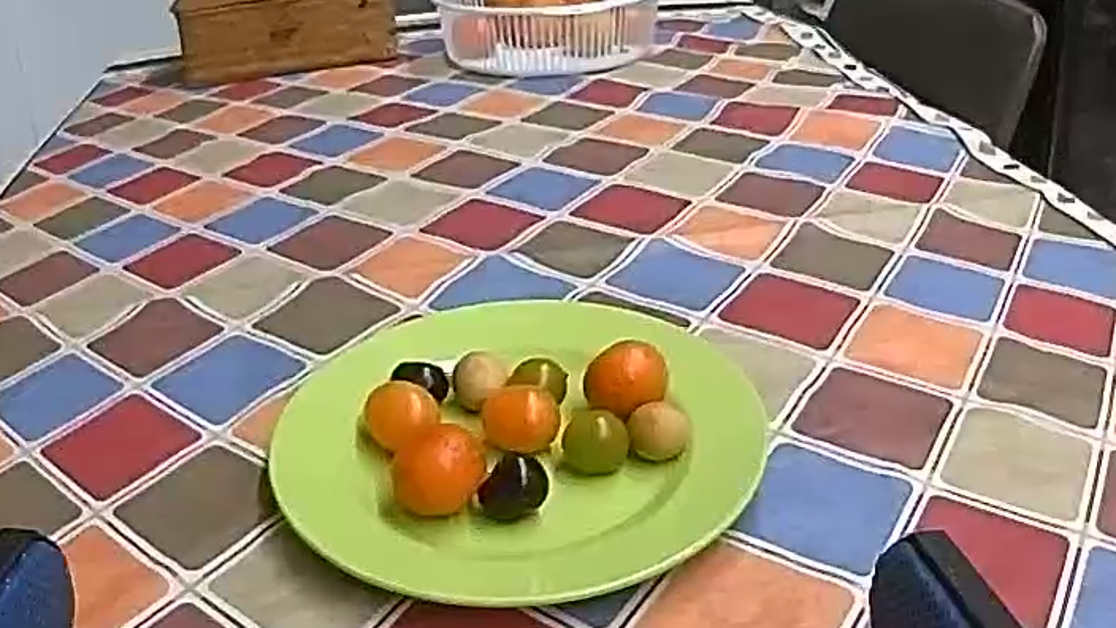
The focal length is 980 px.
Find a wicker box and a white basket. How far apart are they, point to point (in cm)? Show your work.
Wicker box: pixel (309, 16), depth ≈ 107.9 cm
White basket: pixel (601, 30), depth ≈ 100.6 cm
Gap in the image plane ≈ 32.4 cm
Depth gap = 107.9 - 100.6 = 7.3 cm
Total distance = sqrt(gap in the image plane^2 + depth gap^2) = sqrt(32.4^2 + 7.3^2) = 33.2 cm
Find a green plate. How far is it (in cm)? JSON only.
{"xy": [609, 532], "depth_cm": 37.8}
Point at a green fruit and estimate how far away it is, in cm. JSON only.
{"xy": [592, 446], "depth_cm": 40.9}
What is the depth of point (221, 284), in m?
0.624
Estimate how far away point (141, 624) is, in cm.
35.6
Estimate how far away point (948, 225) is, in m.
0.617
